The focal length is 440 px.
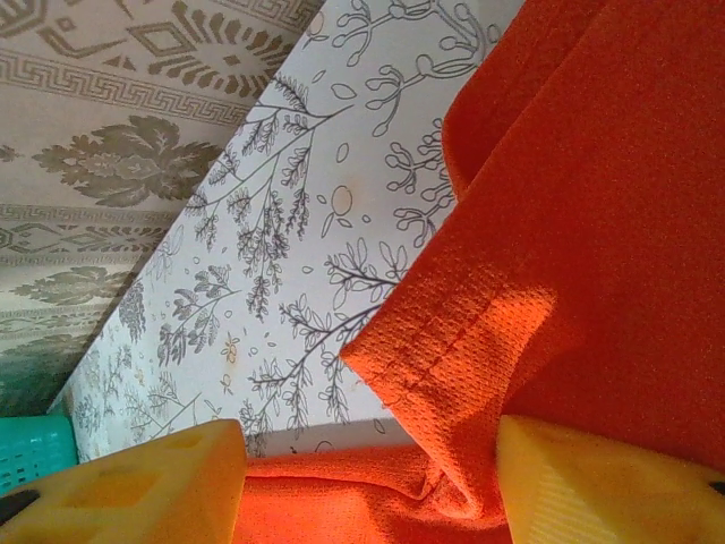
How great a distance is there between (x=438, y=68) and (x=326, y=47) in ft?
0.14

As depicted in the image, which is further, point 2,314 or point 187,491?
point 2,314

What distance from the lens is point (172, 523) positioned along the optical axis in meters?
0.06

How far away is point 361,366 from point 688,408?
0.06 meters

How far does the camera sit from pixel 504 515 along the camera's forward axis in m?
0.09

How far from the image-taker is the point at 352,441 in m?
0.14

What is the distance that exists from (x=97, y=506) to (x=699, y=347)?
94mm

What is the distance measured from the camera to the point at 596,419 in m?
0.08

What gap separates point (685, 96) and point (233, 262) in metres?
0.16

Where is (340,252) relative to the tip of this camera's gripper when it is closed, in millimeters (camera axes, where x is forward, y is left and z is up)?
(41, 9, 41)

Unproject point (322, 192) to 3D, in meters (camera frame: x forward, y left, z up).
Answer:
(0.138, 0.014, 0.025)

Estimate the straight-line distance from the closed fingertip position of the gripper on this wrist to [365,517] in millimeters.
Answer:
41

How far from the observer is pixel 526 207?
0.264 feet

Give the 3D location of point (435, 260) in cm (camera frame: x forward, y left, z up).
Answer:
(8.3, -1.3, 0.2)

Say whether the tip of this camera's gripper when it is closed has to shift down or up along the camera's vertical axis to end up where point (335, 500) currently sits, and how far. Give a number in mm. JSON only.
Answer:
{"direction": "down", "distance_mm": 31}

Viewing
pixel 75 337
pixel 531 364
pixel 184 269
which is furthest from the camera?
pixel 75 337

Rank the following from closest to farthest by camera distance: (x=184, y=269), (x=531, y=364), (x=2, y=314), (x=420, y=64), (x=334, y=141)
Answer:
(x=531, y=364) → (x=420, y=64) → (x=334, y=141) → (x=184, y=269) → (x=2, y=314)

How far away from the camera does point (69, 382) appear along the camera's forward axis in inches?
17.99

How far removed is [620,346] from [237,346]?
148 millimetres

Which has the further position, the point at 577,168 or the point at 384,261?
the point at 384,261

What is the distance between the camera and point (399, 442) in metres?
0.12

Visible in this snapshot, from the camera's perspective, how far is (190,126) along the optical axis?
0.587 feet

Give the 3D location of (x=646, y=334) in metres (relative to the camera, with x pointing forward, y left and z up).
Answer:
(0.075, -0.048, -0.011)

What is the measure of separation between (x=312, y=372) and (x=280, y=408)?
0.090 ft

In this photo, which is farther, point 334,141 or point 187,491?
point 334,141

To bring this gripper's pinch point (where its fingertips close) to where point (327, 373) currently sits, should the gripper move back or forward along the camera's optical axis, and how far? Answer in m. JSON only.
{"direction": "forward", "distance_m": 0.049}

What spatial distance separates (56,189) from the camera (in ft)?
0.62
